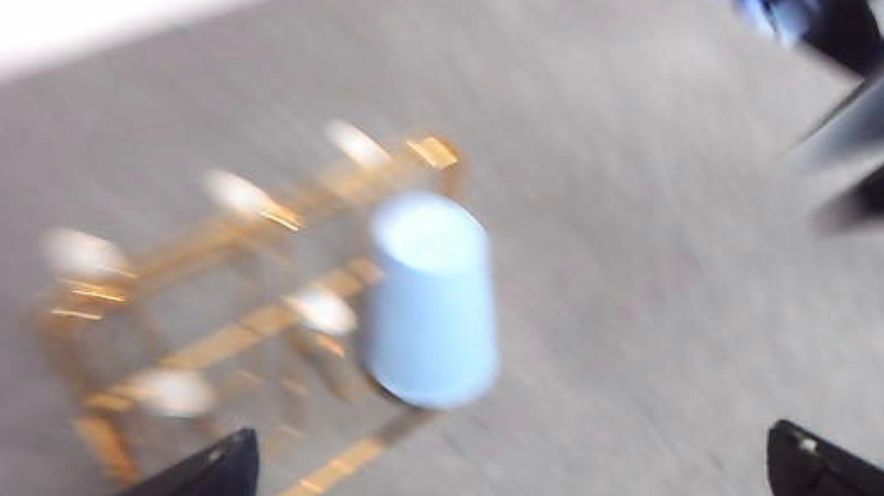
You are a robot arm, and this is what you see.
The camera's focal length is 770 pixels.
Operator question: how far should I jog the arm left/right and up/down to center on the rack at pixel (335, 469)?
Left: 0.114 m, down: 0.205 m
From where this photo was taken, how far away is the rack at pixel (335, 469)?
0.492 m
